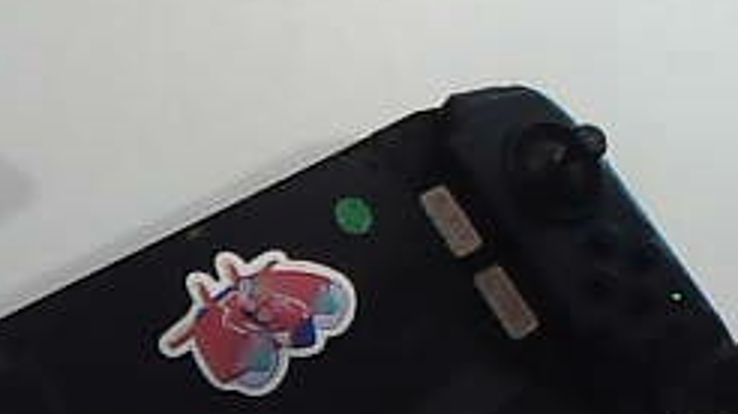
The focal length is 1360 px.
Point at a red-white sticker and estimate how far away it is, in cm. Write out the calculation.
Position in the image: (262, 319)
Edge pixels: (186, 288), (322, 349)
Apparent span = sqrt((322 - 186)^2 + (349 - 288)^2) = 149 px
Real span: about 3.7 cm
Depth = focal length * real span / apparent span = 1360 * 3.7 / 149 = 33.8 cm
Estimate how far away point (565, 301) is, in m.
0.354
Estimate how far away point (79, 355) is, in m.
0.312
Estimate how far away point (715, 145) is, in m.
0.458
